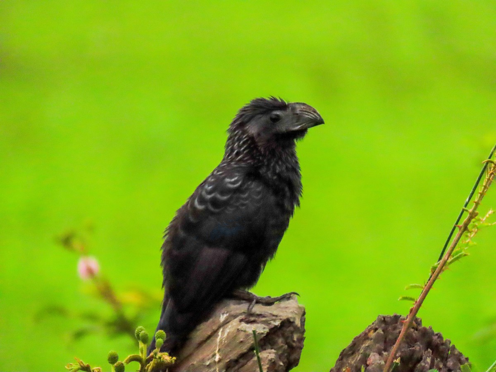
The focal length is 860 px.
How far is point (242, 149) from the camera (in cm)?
60.2
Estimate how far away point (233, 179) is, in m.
0.573
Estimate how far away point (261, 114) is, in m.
0.594
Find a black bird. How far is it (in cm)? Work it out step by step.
Position in the image: (233, 215)
Opposite edges: (162, 349), (295, 102)
Size in the image = sqrt((295 - 162)^2 + (349 - 102)^2) = 281 px
Actual size: about 18.3 cm
Distance from the camera = focal length * actual size / size in the image = 860 * 18.3 / 281 = 56.0 cm
